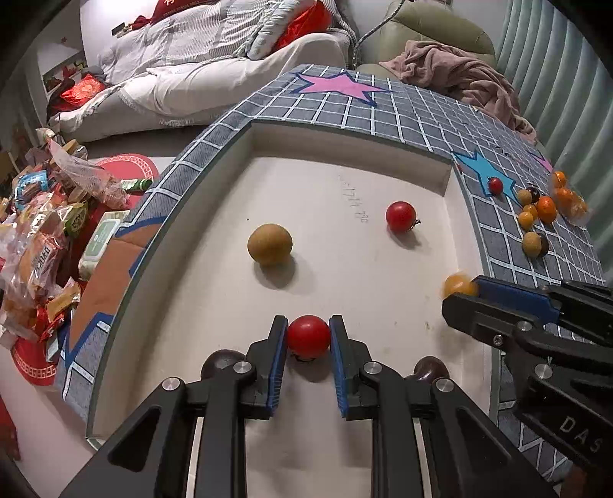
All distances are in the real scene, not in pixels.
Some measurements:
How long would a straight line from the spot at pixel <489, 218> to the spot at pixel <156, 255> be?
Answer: 29.9cm.
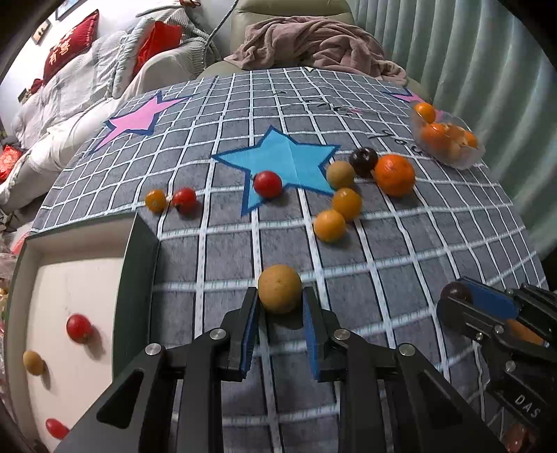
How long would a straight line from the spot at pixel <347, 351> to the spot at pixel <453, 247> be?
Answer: 15.4cm.
